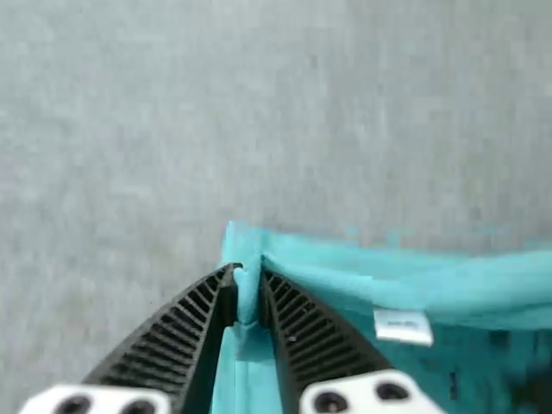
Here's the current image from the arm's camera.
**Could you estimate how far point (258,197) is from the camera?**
23.3 centimeters.

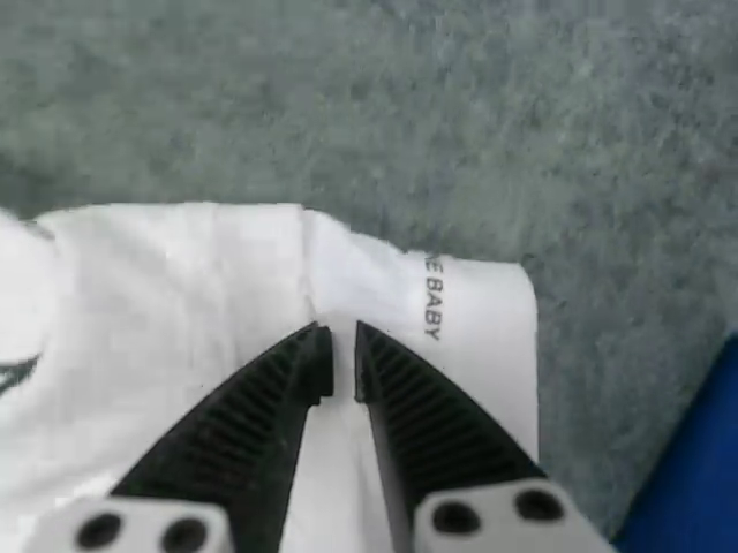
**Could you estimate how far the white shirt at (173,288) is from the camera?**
12.7 centimeters.

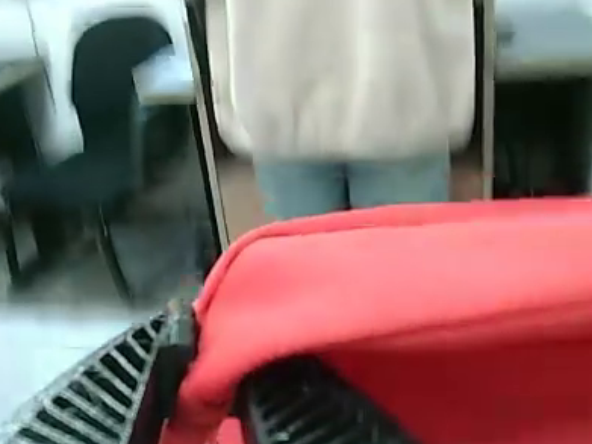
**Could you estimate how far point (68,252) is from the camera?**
269.2 centimeters.

